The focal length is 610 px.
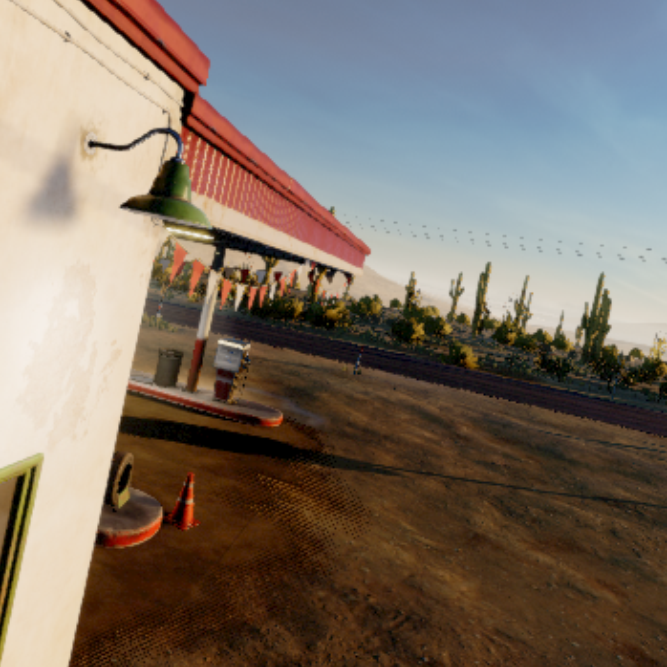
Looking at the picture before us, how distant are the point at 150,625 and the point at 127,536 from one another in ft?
5.05

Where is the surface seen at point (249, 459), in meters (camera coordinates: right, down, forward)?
(-1.71, 2.39, 12.14)

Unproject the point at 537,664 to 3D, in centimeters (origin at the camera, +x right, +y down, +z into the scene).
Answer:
(222, 365, 766)

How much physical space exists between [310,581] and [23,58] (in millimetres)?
7253

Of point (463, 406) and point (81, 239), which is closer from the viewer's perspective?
point (81, 239)

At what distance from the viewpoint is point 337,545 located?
9367 millimetres

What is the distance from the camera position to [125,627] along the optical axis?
629cm

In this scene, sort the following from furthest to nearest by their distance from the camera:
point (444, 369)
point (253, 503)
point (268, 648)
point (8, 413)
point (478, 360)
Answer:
point (478, 360)
point (444, 369)
point (253, 503)
point (268, 648)
point (8, 413)

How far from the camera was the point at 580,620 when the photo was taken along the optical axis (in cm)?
901

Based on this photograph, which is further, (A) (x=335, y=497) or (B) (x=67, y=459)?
(A) (x=335, y=497)

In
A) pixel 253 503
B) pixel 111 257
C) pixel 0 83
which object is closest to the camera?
pixel 0 83

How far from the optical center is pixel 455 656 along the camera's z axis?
7293 millimetres

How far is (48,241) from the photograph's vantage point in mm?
2806

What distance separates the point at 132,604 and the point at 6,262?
5.22 m

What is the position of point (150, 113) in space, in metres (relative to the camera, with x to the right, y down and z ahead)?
(-1.11, -1.33, 3.45)

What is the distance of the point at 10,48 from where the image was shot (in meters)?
2.22

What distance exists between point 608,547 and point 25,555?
11.1 meters

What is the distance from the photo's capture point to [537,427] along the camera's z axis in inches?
830

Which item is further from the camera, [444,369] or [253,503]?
[444,369]

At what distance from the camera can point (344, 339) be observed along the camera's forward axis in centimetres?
3643

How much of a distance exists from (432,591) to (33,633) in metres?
6.10

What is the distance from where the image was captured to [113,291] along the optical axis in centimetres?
356

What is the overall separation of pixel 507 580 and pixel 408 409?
10063 mm
